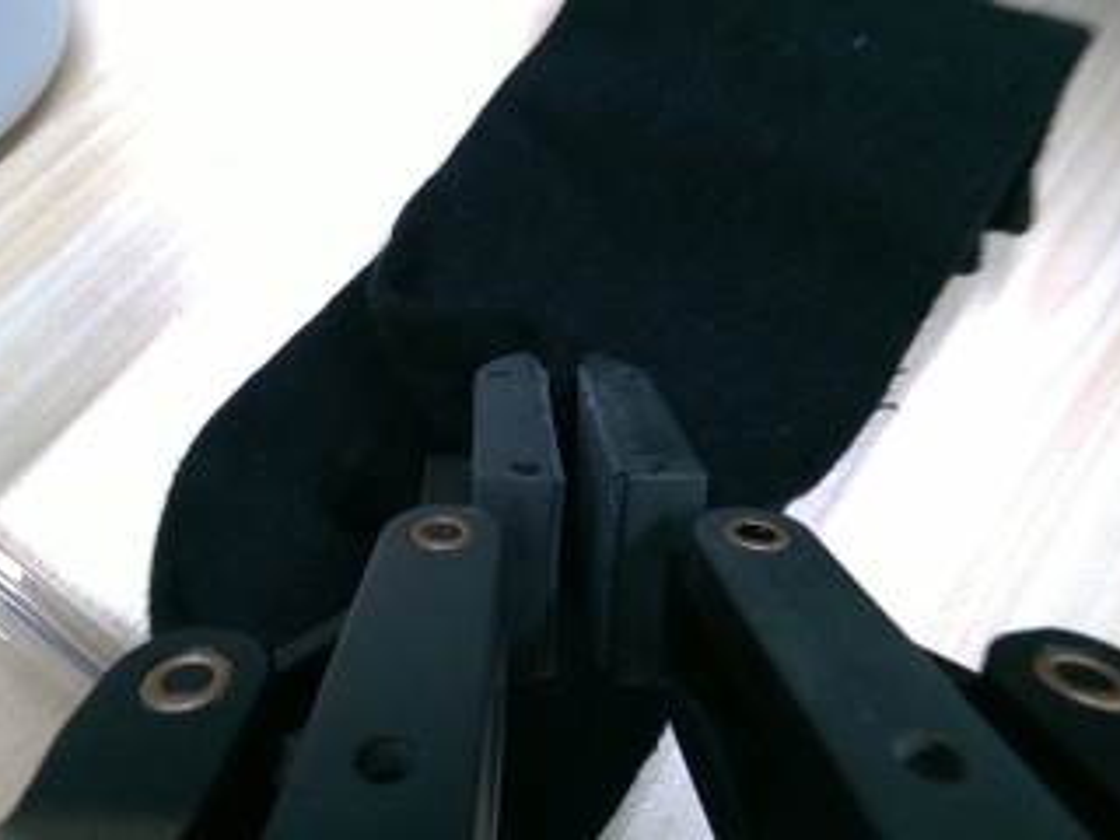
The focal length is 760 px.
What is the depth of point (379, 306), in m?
0.119
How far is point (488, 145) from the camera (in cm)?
12.9
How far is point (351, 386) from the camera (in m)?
0.119
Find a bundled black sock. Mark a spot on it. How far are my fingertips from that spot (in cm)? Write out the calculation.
Where the fingertips would meet: at (571, 434), depth ≈ 11.2 cm
Bundled black sock: at (729, 180), depth ≈ 13.0 cm
Forward = object depth - fingertip depth = 13.0 - 11.2 = 1.8 cm
Right of the fingertips ≈ 2.9 cm
Down from the fingertips ≈ -4.3 cm
Distance = √(forward² + right² + down²) = √(1.8² + 2.9² + (-4.3)²) = 5.5 cm
